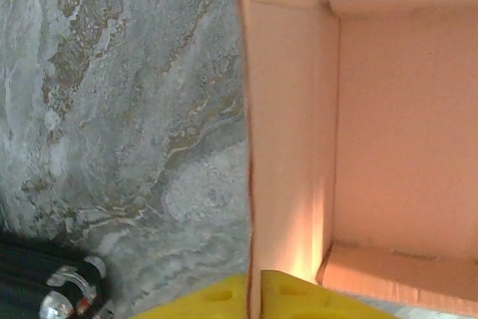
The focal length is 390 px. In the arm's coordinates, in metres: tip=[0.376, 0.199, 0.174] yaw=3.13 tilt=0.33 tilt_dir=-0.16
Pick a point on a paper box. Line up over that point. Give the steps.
Paper box: at (432, 144)
Where the gripper would land: (330, 131)
Error right in the picture ≈ 0.051 m
Error up in the picture ≈ -0.013 m
Picture right, in the arm's axes = (cos(yaw), sin(yaw)) = (cos(3.13), sin(3.13)) = (-1.000, 0.012)
Picture up, in the arm's axes = (-sin(yaw), cos(yaw)) = (-0.012, -1.000)
Move = error right × picture right + error up × picture up = 0.051 × (-1.000, 0.012) + (-0.013) × (-0.012, -1.000) = (-0.051, 0.014) m
Goal = tip + move = (0.376, 0.199) + (-0.051, 0.014) = (0.325, 0.213) m
Length of the move = √((-0.051)² + 0.014²) = 0.053 m
Lined up already (within 0.02 m)? 0.053 ≥ 0.02, so no
